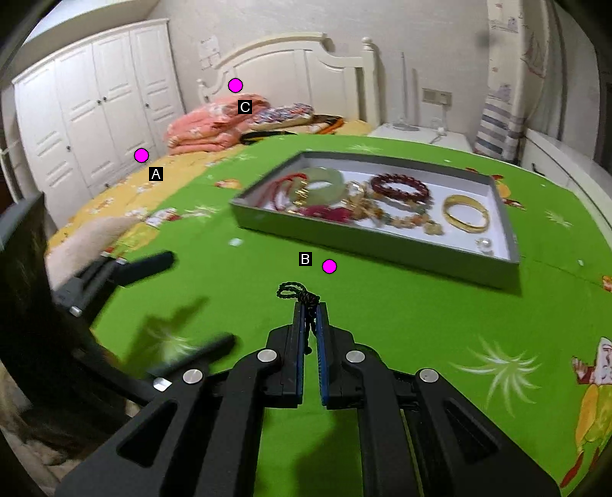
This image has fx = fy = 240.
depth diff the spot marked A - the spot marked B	149 cm
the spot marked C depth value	146 cm
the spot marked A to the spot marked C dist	111 cm
